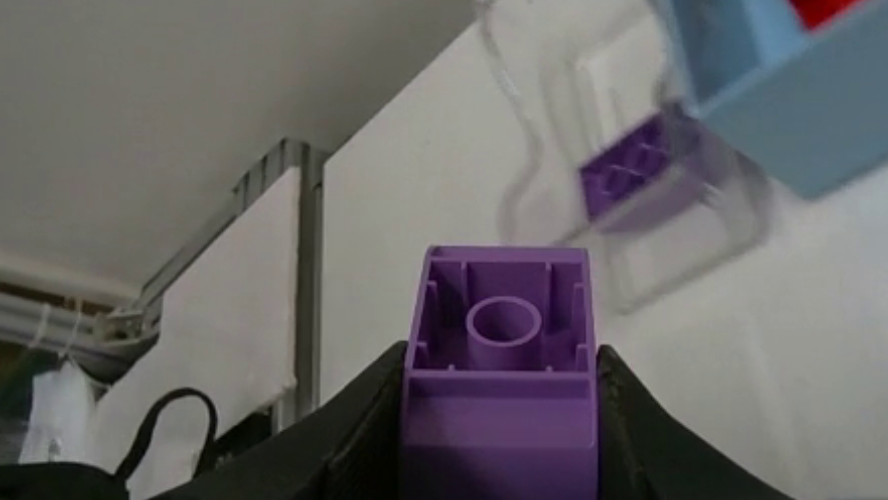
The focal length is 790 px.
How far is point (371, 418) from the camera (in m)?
0.108
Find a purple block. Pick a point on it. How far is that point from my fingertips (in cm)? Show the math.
Where the fingertips would meet: at (504, 364), depth ≈ 14.9 cm
Purple block: at (500, 454), depth ≈ 12.1 cm
Forward = object depth - fingertip depth = 12.1 - 14.9 = -2.8 cm
Right of the fingertips ≈ 0.1 cm
Down from the fingertips ≈ 1.1 cm
Total distance = √(forward² + right² + down²) = √((-2.8)² + 0.1² + 1.1²) = 3.0 cm
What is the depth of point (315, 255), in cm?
56.6
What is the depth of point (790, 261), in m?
0.283
